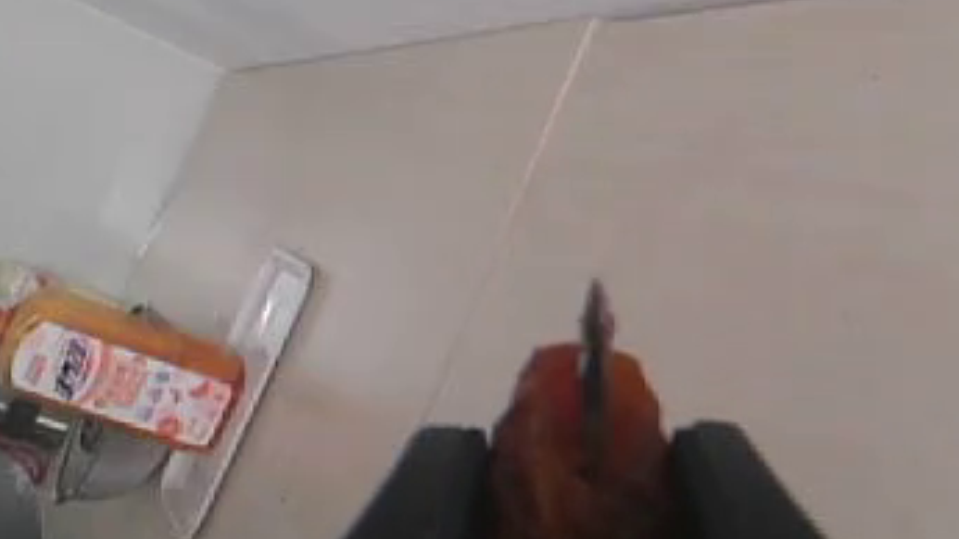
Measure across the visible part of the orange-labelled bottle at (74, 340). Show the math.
Actual span: about 10.0 cm
Edge pixels: (51, 404), (91, 298)
Span in the image = sqrt((91 - 51)^2 + (404 - 298)^2) = 113 px
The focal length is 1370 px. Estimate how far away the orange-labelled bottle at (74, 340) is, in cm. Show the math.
Distance from the camera = focal length * actual span / span in the image = 1370 * 10.0 / 113 = 121.2 cm
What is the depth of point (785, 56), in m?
0.671
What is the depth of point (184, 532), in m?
1.208
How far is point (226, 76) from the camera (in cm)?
212.5
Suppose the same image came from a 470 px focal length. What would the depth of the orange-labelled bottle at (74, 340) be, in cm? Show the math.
Distance from the camera = focal length * actual span / span in the image = 470 * 10.0 / 113 = 41.6 cm
